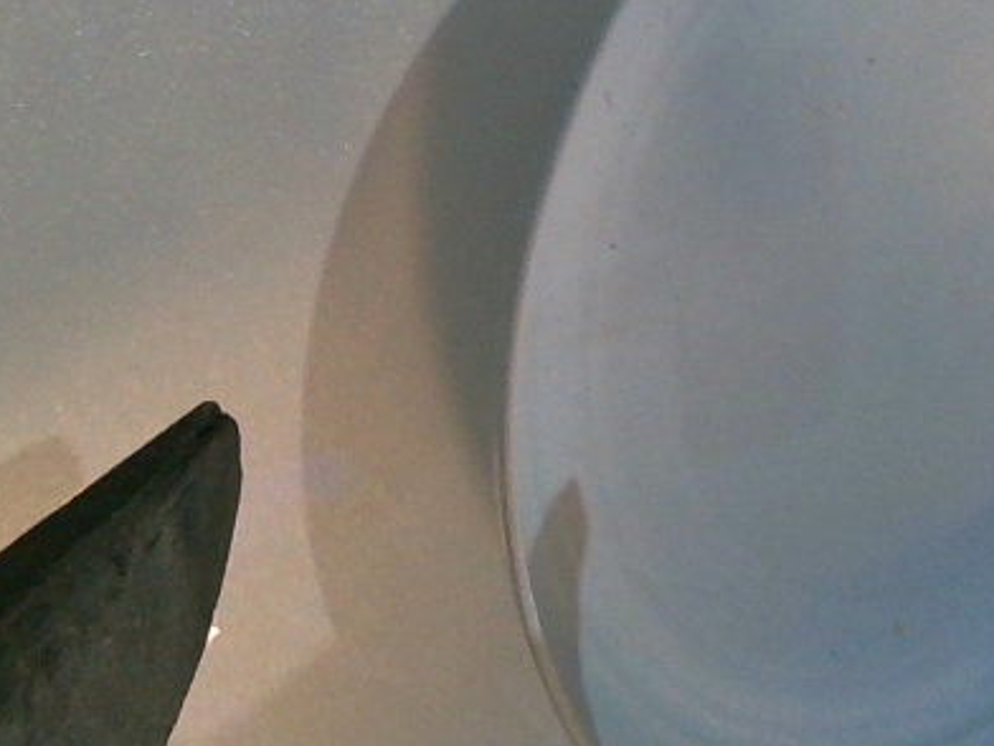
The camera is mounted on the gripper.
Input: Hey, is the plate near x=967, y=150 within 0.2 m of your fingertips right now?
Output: yes
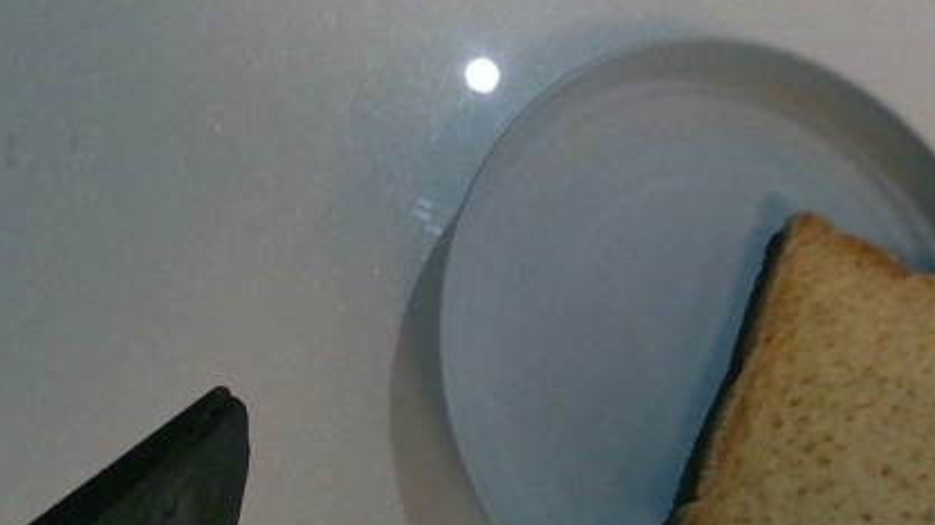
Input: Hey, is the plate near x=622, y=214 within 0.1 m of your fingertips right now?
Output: no
